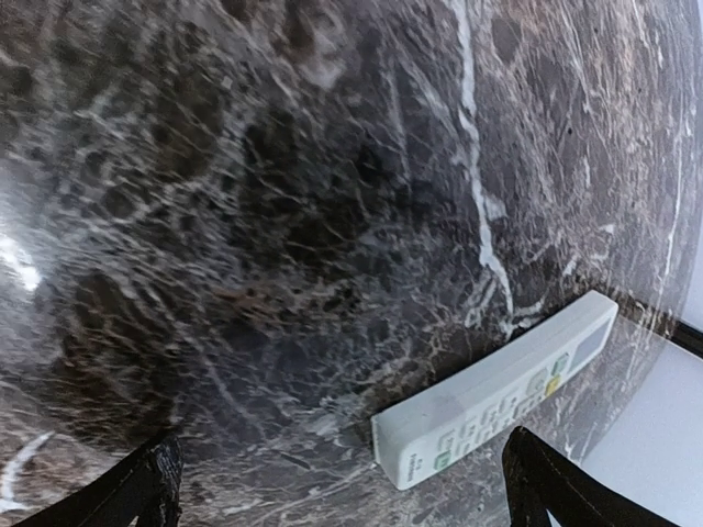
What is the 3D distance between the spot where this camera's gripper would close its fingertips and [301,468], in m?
0.044

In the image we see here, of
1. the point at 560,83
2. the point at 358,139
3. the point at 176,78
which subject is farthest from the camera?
the point at 560,83

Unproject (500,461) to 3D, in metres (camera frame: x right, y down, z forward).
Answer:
(0.107, 0.132, 0.213)

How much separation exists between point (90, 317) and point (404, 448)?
10.5 cm

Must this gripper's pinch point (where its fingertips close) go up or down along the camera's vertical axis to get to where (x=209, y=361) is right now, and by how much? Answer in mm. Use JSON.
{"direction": "up", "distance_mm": 26}

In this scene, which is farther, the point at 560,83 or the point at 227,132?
the point at 560,83

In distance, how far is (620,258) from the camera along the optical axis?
195 mm

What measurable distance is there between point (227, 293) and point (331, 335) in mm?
35

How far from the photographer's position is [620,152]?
15.7 cm

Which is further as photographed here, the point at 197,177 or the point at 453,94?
the point at 453,94

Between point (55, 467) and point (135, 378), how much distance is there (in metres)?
0.048

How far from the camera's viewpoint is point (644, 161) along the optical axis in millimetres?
177

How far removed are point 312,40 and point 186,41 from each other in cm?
2.9

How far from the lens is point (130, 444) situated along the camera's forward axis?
92 mm

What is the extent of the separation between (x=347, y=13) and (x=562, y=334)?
157 mm

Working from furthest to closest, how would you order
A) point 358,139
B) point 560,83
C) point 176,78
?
point 560,83, point 358,139, point 176,78

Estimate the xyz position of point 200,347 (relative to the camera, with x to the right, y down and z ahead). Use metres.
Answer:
(-0.037, 0.022, 0.093)

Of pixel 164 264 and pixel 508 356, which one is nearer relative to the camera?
pixel 164 264

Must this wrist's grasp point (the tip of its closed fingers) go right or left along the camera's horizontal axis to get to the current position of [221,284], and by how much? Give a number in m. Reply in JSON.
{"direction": "left", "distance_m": 0.030}

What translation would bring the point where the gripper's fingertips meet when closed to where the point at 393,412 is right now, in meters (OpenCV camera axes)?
(0.019, 0.002, 0.036)

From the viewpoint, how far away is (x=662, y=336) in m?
0.369

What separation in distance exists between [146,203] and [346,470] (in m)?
0.125

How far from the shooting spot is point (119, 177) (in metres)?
0.070

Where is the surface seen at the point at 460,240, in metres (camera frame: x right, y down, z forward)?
(0.040, -0.008, 0.121)

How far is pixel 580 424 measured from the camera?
282 mm

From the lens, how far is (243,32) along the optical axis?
0.071 m

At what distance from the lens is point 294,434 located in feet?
0.388
